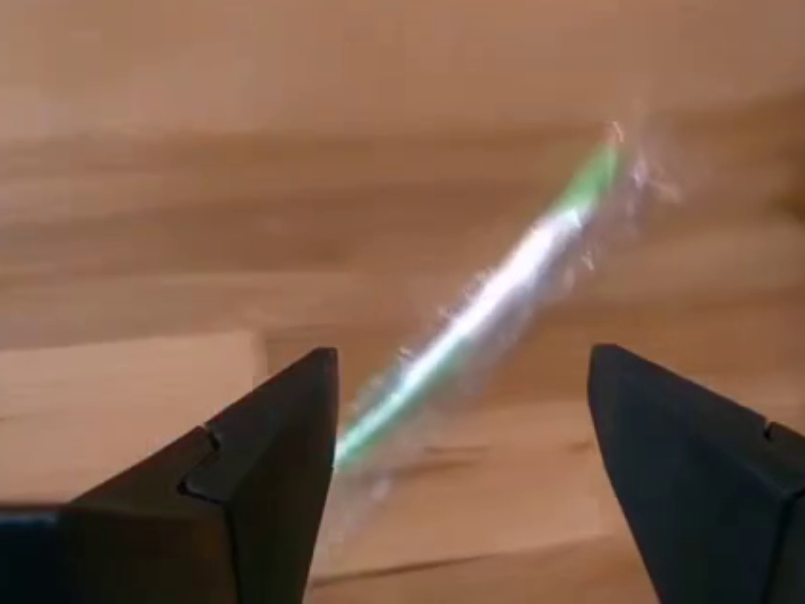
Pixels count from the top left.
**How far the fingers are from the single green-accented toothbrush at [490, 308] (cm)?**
6.0 cm.

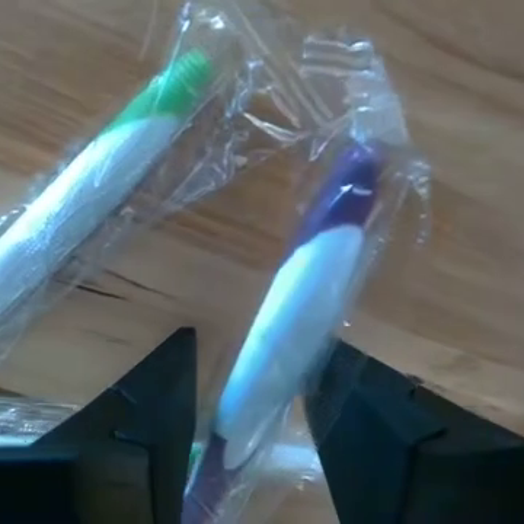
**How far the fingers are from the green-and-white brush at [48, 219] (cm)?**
5.3 cm.

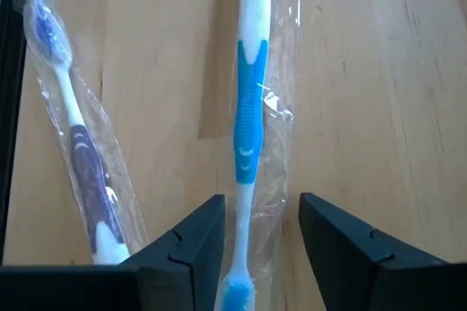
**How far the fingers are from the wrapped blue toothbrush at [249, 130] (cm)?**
3.0 cm.

